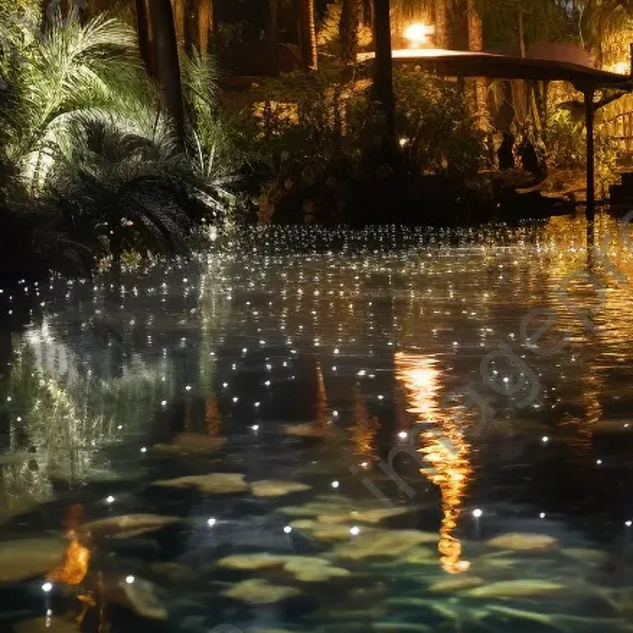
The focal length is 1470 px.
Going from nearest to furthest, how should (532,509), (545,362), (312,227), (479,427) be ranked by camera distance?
(532,509) → (479,427) → (545,362) → (312,227)

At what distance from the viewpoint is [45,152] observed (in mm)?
19689

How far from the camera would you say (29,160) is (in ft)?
64.3

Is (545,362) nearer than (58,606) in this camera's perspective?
No

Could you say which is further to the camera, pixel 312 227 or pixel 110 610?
pixel 312 227

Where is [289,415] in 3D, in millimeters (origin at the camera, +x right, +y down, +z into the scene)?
(-145, 518, 7693)

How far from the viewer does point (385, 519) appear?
5.49 metres

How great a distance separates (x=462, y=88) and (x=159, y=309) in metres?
24.4

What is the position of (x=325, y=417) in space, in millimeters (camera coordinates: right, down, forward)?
(43, 520, 7615)

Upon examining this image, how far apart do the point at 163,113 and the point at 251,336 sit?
12.0 metres

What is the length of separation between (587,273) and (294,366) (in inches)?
310

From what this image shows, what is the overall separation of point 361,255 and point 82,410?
11976 mm

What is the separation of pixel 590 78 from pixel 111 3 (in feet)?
47.7

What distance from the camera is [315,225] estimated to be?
2792 centimetres

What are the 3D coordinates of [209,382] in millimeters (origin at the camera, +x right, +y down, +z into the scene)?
(-644, 398, 8840)

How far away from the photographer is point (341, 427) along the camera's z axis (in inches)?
289

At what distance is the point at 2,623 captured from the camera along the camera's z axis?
4293mm

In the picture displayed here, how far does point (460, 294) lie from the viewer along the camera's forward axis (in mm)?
14210

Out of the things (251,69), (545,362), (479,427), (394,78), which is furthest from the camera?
(251,69)

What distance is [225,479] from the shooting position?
20.2 feet

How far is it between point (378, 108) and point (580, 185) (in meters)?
9.52

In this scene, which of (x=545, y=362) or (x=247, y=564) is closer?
(x=247, y=564)

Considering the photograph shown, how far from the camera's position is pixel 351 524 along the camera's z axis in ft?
17.8
